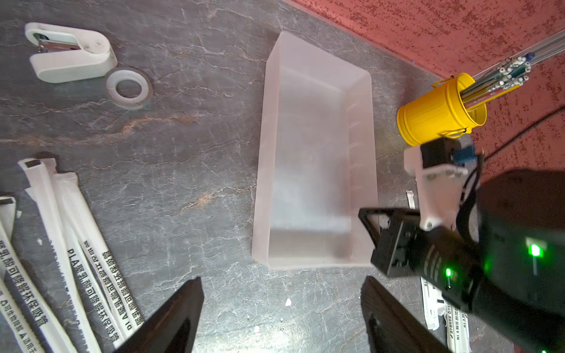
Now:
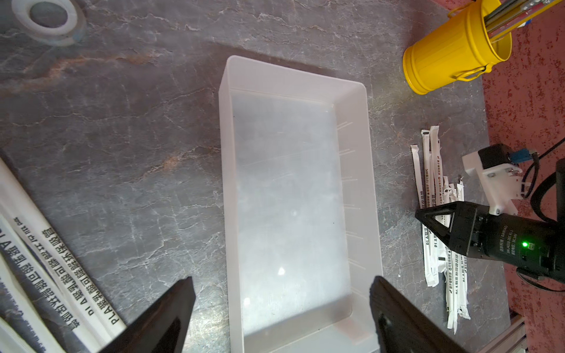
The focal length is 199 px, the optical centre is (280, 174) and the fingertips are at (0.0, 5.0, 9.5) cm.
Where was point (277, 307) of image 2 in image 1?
[283, 336]
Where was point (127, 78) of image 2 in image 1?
[176, 133]
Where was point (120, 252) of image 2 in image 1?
[157, 275]
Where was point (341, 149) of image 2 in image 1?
[352, 185]
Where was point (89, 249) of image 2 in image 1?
[133, 271]
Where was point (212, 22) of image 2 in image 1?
[242, 90]
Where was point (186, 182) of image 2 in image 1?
[213, 217]
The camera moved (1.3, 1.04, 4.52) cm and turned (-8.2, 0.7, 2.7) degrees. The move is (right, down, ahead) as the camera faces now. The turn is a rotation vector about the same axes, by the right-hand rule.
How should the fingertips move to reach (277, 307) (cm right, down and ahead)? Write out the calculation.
Same point in image 1: (283, 336)
Lens distortion: small, but non-square pixels can throw off triangulation
Depth ~ 22.8 cm
Right of the camera ~ -0.4 cm
Down from the camera ~ 14.3 cm
Offset = (right, down, depth) - fingertips = (-0.4, 14.3, 22.8) - (0.0, 5.0, 9.5) = (-0.4, 9.3, 13.3) cm
If I closed now, would that point be between the fingertips? no
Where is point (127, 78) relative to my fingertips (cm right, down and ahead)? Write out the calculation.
Same point in image 1: (176, 133)
Lens distortion: small
Corrected for the turn = (176, 133) rotated by (8.2, -0.7, -2.7) degrees = (166, 107)
Shift in x = 166 - 127 = 39 px
Pixels from centre = 166 - 280 = -114 px
Depth = (focal length * move right - pixels from centre * move ahead) / shift = (199 * 1.3 - (-114) * 4.52) / 39 = (258.7 - (-515.28)) / 39 = 773.98 / 39 = 19.8 cm
Right of the camera ~ -15.3 cm
Down from the camera ~ -9.0 cm
Offset = (right, down, depth) - fingertips = (-15.3, -9.0, 19.8) - (0.0, 5.0, 9.5) = (-15.3, -14.0, 10.3) cm
If I closed now, would that point be between the fingertips? no
